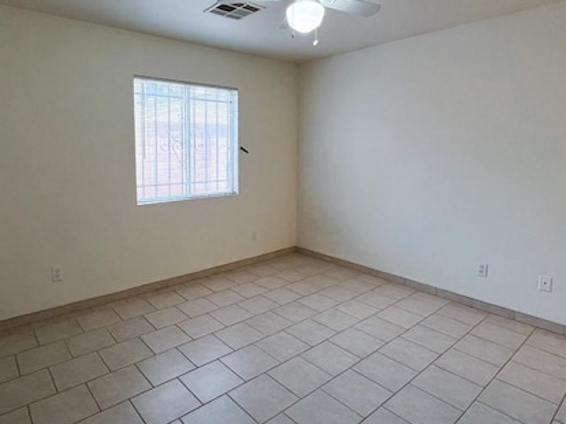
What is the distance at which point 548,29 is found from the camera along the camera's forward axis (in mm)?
2857

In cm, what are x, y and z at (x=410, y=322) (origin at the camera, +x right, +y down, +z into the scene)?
(100, 87, 320)

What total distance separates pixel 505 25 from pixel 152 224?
3.49 metres

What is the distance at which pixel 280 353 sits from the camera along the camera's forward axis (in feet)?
8.63

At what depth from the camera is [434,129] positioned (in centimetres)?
355

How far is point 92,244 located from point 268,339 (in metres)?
1.71

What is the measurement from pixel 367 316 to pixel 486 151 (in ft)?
5.68

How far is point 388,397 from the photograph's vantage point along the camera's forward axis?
7.45ft

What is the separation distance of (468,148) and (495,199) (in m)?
0.48

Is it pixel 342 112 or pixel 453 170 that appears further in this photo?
pixel 342 112

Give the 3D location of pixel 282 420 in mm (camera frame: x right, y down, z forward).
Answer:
(-23, 1064, 2015)

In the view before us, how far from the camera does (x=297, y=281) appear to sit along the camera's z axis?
3.99 meters

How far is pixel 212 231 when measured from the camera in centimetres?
399

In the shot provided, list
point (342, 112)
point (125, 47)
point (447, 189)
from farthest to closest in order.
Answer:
point (342, 112), point (447, 189), point (125, 47)

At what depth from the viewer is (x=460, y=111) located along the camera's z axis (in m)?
3.37

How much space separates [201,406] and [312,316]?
1.34 meters

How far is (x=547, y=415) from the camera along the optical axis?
88.1 inches

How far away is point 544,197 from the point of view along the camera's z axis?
121 inches

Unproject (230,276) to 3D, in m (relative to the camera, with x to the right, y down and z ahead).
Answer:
(-0.60, 0.70, 4.04)

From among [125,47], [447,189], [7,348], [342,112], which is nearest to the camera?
[7,348]

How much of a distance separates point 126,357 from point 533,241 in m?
3.19

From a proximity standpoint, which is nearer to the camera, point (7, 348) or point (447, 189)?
point (7, 348)

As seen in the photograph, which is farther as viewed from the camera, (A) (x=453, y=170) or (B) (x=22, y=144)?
(A) (x=453, y=170)
